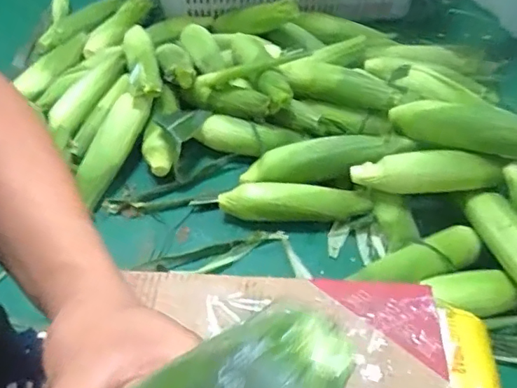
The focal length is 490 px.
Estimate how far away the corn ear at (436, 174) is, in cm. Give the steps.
Opposite edges: (349, 174), (504, 165)
Real span: about 21.0 cm
Span in the image = sqrt((504 - 349)^2 + (174 - 165)^2) = 155 px
Distance from the camera = focal length * real span / span in the image = 490 * 21.0 / 155 = 66.4 cm
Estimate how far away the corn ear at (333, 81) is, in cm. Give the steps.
Opposite edges: (278, 68), (402, 97)
Real span: about 20.5 cm
Span in the image = sqrt((402 - 278)^2 + (97 - 68)^2) = 127 px
Distance from the camera = focal length * real span / span in the image = 490 * 20.5 / 127 = 79.1 cm
